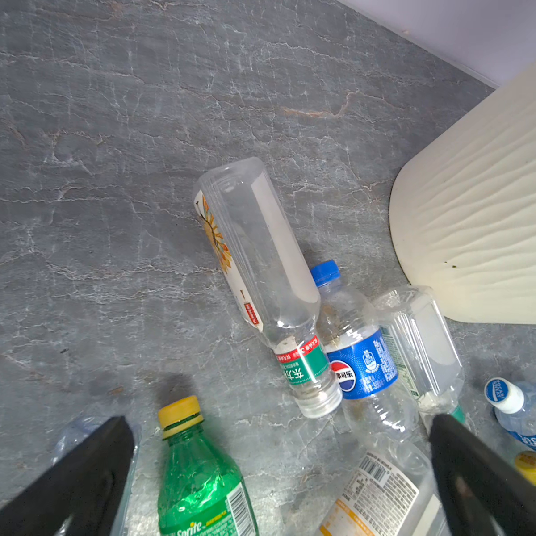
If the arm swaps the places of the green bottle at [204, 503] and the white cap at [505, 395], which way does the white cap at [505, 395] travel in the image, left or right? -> left
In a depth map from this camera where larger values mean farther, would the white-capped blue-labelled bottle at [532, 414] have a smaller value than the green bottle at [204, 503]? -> no
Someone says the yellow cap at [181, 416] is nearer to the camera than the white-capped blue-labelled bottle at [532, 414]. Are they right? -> yes
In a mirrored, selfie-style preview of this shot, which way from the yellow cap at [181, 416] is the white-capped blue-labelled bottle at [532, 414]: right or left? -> left
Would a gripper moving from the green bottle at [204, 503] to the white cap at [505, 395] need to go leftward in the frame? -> no
